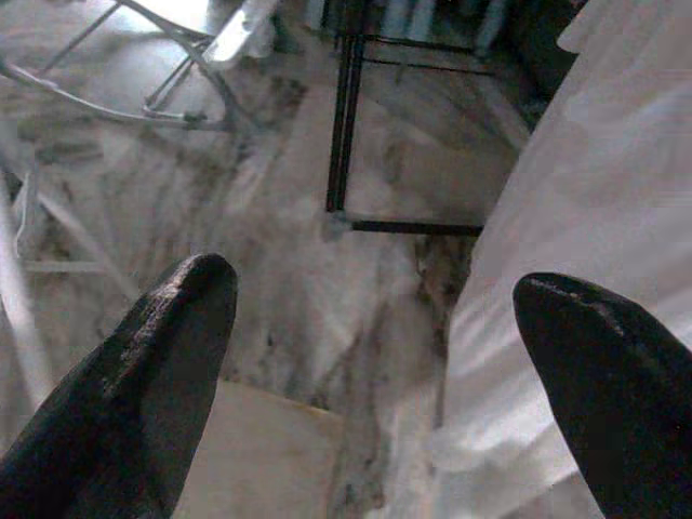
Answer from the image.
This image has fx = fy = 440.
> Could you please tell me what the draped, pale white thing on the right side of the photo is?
It is a piece of white cloth hanging down in folds.
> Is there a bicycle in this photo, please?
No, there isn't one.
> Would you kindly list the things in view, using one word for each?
Floor, cloth, frame, gripper, chair
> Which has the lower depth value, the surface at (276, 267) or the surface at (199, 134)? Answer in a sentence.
The nearer one is the surface at (276, 267).
